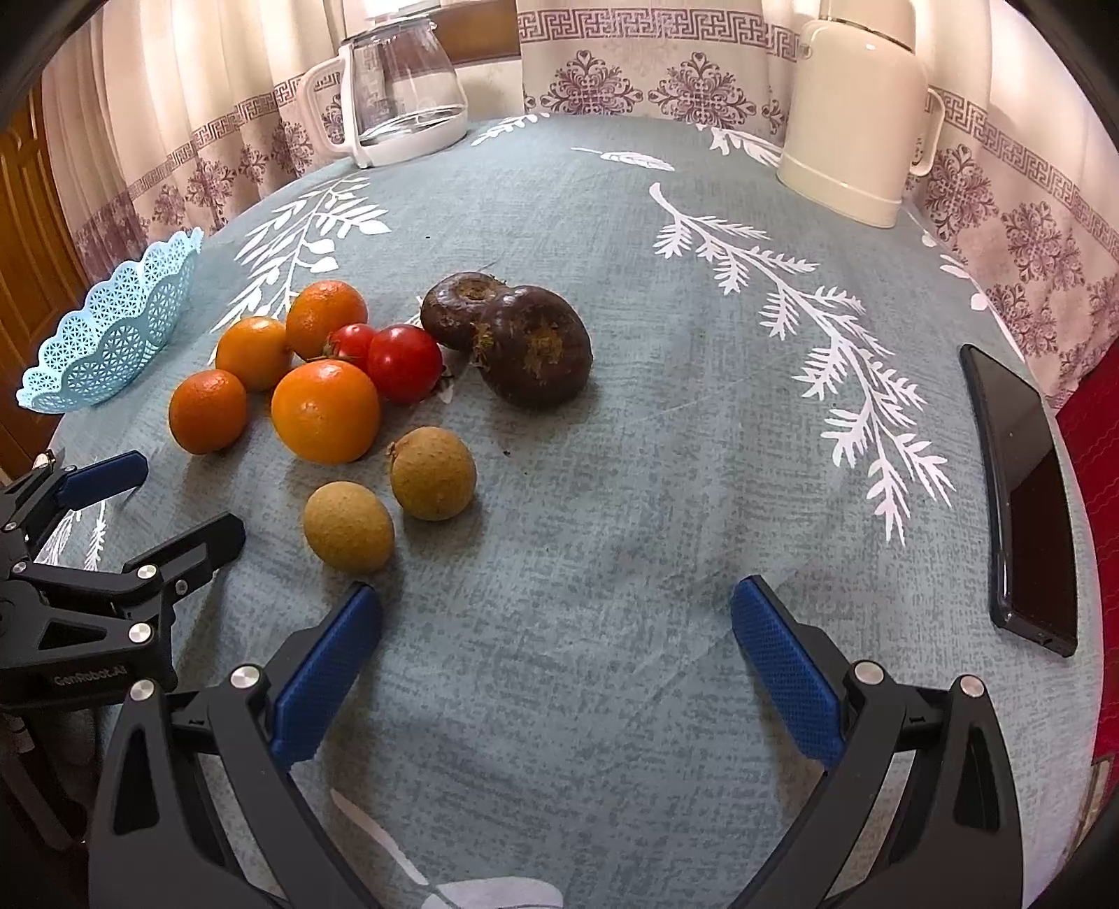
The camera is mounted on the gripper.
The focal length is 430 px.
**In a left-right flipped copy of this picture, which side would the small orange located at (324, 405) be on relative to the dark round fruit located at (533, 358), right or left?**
right

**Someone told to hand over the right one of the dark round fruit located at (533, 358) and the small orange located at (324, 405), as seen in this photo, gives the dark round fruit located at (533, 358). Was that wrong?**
no

